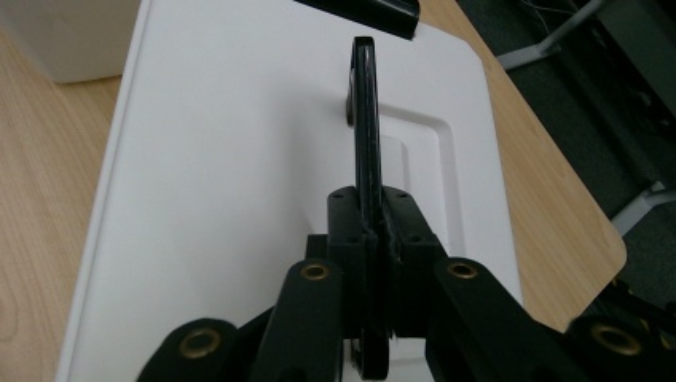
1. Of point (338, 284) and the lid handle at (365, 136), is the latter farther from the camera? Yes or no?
yes
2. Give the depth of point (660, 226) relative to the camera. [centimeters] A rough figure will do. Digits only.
144
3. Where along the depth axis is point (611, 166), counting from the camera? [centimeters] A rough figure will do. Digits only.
145
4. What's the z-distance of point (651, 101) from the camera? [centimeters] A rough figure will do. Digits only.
163
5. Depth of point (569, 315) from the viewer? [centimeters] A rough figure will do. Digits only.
32
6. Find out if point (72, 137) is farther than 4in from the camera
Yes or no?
yes
